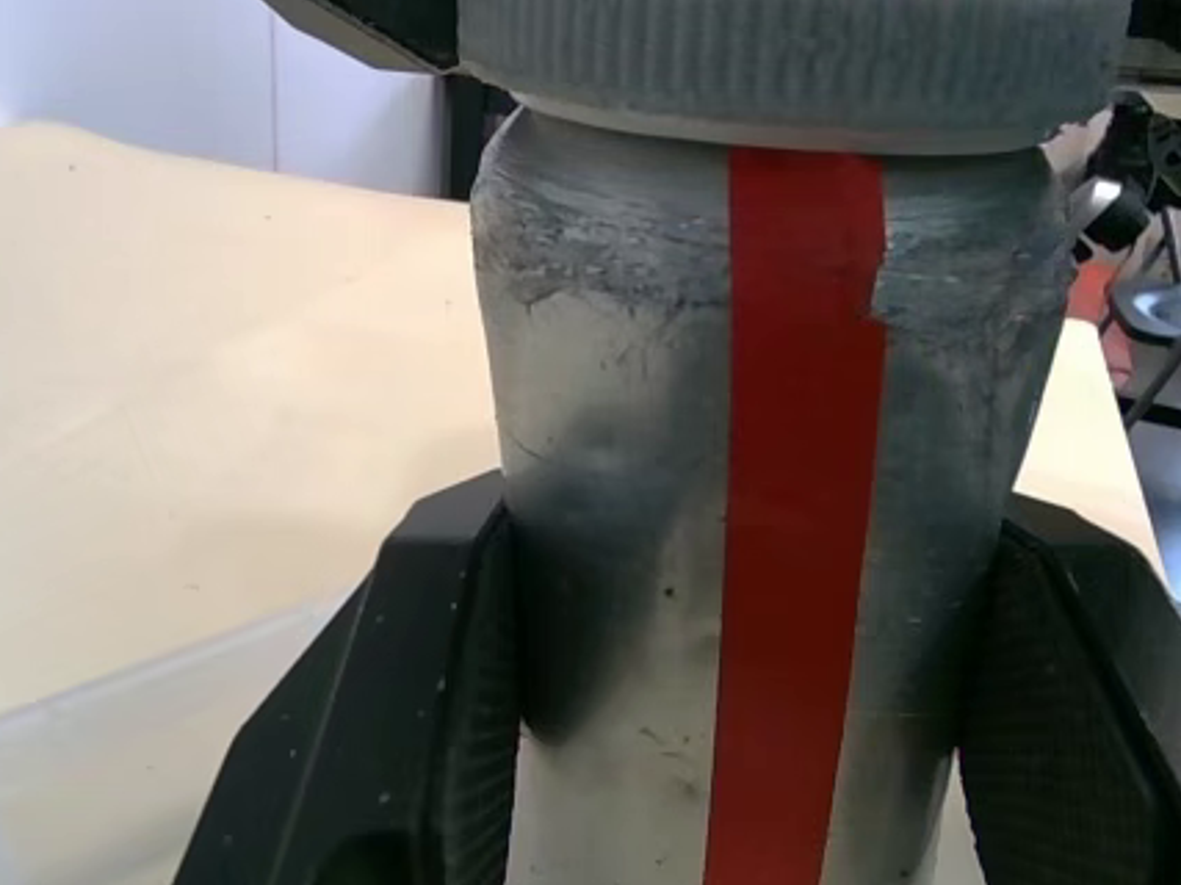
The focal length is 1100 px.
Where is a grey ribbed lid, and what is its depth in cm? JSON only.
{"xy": [786, 37], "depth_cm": 6.1}
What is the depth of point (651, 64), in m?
0.063
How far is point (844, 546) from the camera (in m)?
0.072
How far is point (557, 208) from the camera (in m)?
0.069
